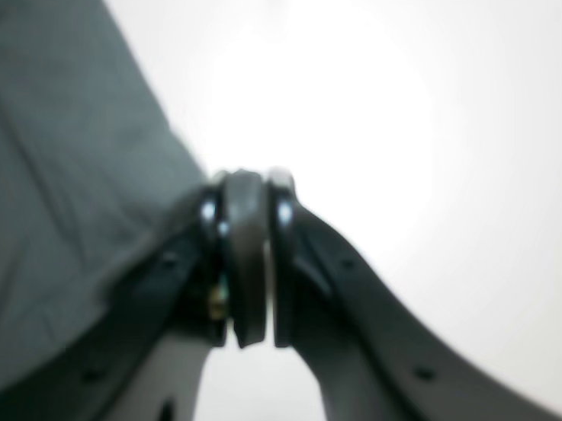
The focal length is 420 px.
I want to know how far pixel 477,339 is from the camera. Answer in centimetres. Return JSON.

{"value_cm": 25.3}

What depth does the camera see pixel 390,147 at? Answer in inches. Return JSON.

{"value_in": 11.5}

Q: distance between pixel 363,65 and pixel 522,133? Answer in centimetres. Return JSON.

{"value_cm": 11.8}

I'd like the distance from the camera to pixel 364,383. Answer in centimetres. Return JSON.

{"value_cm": 6.5}

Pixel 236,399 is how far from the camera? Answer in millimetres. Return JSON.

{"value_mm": 247}

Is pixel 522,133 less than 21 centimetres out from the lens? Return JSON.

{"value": false}

